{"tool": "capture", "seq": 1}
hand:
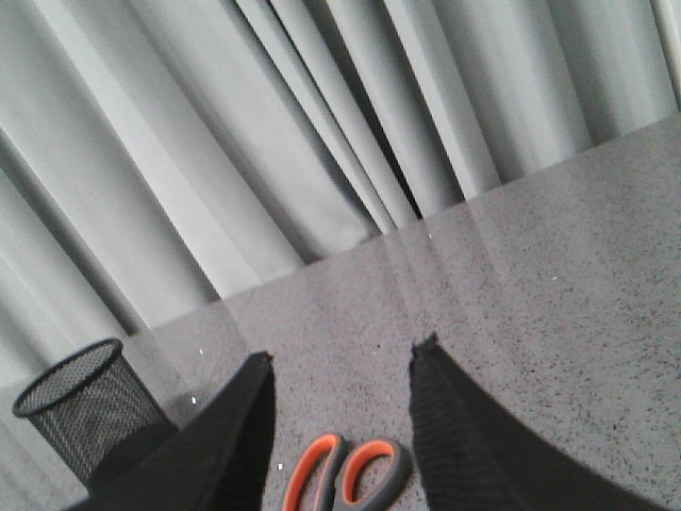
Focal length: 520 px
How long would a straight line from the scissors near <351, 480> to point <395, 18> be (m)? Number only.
0.495
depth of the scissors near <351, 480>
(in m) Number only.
0.308
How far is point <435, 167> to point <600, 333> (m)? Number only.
0.379
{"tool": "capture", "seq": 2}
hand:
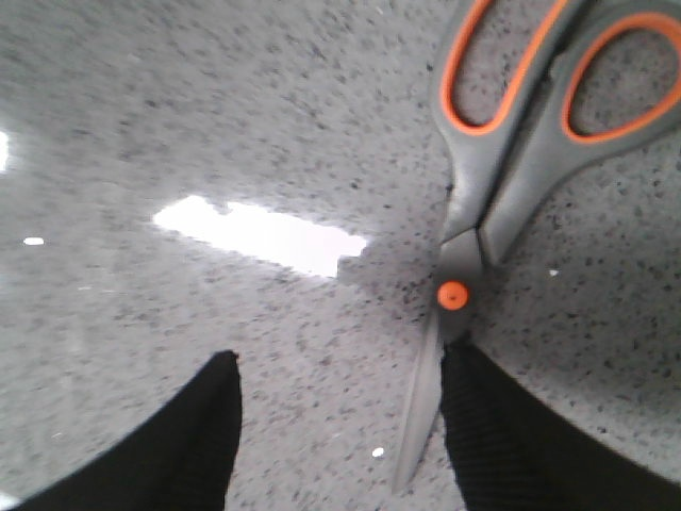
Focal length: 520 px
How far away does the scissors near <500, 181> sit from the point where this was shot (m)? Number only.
0.176
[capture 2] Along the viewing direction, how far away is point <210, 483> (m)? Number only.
0.089
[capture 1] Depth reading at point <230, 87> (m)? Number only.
0.652
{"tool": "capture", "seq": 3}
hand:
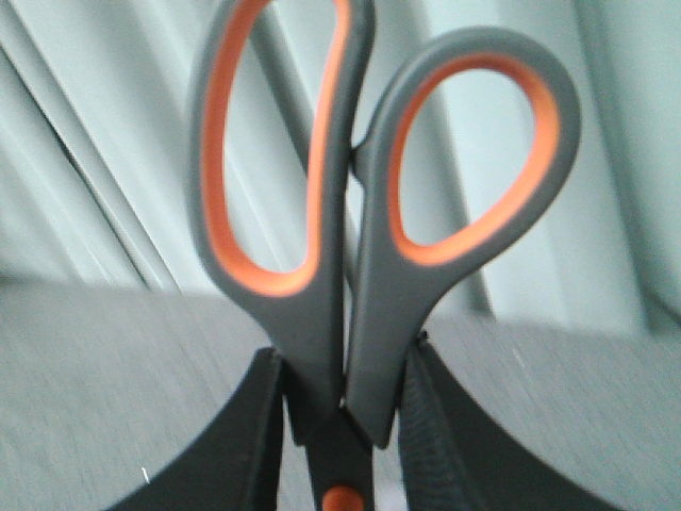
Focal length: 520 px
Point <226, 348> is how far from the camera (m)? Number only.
0.569
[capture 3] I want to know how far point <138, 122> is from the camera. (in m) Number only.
0.559
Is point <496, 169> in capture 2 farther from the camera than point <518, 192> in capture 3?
Yes.
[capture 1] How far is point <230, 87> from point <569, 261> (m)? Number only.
0.449
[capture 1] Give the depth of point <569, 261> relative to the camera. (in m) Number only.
0.423
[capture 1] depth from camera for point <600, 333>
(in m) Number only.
0.332
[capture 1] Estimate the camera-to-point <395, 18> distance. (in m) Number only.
0.599
